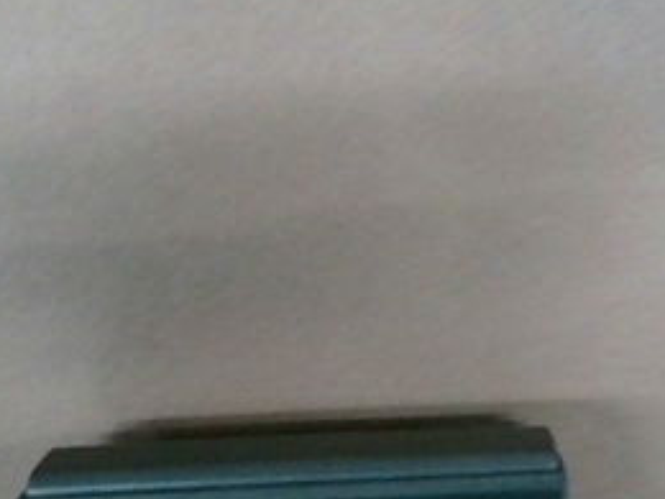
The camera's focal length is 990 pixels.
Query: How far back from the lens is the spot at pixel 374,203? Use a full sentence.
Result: Measured from the camera, the spot at pixel 374,203 is 5.3 inches away.
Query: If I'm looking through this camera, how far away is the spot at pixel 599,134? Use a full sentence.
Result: The distance between the lens and the spot at pixel 599,134 is 5.2 inches.
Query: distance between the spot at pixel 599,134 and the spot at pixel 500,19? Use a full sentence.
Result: From the spot at pixel 599,134 to the spot at pixel 500,19 it is 0.8 inches.
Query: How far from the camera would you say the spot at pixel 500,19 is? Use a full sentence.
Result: In camera coordinates, the spot at pixel 500,19 has a depth of 5.1 inches.
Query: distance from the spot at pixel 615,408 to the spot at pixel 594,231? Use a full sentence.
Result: The real-world distance between the spot at pixel 615,408 and the spot at pixel 594,231 is approximately 1.0 inches.
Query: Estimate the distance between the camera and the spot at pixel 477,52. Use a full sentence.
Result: The z-distance from the camera to the spot at pixel 477,52 is 5.1 inches.
